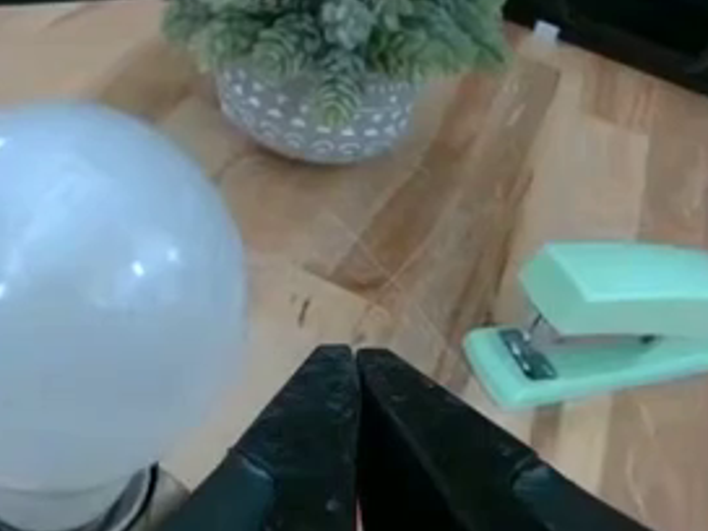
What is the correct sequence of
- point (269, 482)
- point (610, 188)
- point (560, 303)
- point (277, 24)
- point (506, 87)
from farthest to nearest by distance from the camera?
point (506, 87)
point (610, 188)
point (277, 24)
point (560, 303)
point (269, 482)

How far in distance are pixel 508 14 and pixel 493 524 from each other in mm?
515

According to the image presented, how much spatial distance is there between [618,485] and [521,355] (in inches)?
1.99

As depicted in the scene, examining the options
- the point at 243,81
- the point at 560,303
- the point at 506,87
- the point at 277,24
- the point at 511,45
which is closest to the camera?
the point at 560,303

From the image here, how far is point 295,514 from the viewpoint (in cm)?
6.4

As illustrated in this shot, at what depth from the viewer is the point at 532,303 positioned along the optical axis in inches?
11.41

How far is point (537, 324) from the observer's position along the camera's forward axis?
0.953 feet

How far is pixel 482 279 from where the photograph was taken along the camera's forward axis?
1.118 ft

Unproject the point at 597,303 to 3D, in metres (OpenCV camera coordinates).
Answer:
(0.074, 0.011, 0.271)

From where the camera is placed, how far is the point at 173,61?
39.7 cm

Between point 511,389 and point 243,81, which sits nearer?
point 511,389

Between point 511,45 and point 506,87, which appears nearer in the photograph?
point 506,87

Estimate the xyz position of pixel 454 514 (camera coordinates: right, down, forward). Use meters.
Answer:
(0.007, 0.019, 0.066)

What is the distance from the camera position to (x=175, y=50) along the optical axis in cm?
40.6

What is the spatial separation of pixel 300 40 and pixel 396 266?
9.4cm

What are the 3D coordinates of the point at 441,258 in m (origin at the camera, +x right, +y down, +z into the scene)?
(0.033, -0.003, 0.343)

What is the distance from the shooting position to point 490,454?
7.6 cm

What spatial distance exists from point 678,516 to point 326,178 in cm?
18.1

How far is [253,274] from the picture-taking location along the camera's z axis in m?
0.307

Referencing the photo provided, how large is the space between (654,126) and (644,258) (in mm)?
209

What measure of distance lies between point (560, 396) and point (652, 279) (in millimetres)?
50

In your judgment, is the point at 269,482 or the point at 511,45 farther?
the point at 511,45

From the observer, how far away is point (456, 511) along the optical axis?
6.6 centimetres
